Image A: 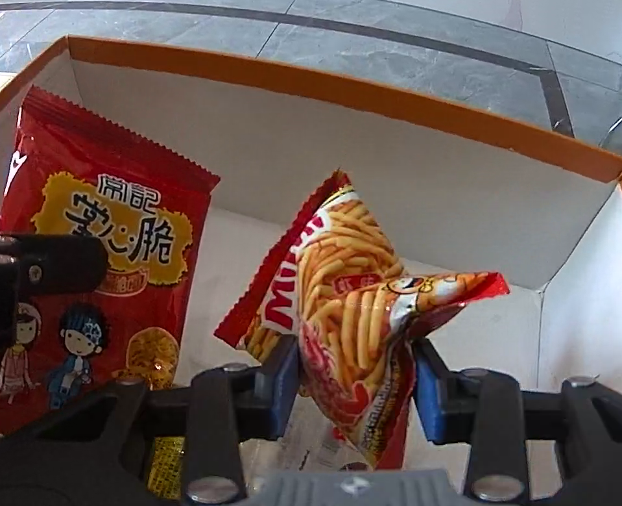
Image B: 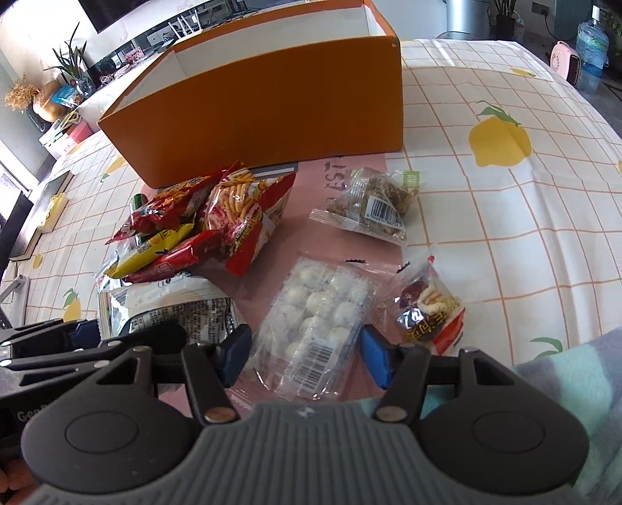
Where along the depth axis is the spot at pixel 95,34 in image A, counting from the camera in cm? 120.8 centimetres.
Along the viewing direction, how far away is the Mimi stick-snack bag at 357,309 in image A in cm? 12.0 centimetres.
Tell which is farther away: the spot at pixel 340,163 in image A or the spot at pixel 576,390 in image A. The spot at pixel 340,163 in image A.
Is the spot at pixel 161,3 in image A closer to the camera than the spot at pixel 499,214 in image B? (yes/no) No.
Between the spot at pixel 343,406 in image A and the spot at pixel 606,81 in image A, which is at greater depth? The spot at pixel 606,81 in image A.
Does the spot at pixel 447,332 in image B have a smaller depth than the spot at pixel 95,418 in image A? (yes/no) No.
